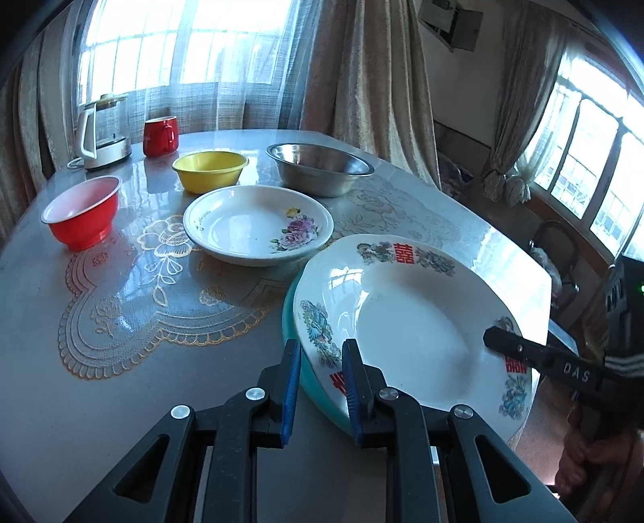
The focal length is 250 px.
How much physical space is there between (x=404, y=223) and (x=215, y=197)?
278 mm

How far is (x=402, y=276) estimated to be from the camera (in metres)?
0.216

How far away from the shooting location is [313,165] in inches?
16.33

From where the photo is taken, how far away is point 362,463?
0.384ft

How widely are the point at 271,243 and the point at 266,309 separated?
0.088 m

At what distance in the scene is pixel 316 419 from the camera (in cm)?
13.6

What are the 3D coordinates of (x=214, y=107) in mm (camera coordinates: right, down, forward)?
(-435, -713, 762)

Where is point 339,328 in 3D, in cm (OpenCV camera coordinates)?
(1.3, 3.3, 16.6)

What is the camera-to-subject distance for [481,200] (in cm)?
177.0

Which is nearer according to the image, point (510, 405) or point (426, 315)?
point (510, 405)

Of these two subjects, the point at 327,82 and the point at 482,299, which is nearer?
the point at 482,299

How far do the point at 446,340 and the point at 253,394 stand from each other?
171 millimetres

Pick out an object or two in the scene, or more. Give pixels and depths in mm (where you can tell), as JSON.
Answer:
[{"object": "curtain", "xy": [362, 68]}, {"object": "flower plate", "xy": [258, 225], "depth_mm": 275}, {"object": "tabletop", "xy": [121, 382], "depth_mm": 114}]

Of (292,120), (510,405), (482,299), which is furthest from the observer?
(292,120)

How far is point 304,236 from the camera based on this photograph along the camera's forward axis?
0.261 meters

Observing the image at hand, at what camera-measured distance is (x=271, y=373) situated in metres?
0.088

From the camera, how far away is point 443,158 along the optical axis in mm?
1858

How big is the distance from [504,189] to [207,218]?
224.2 cm
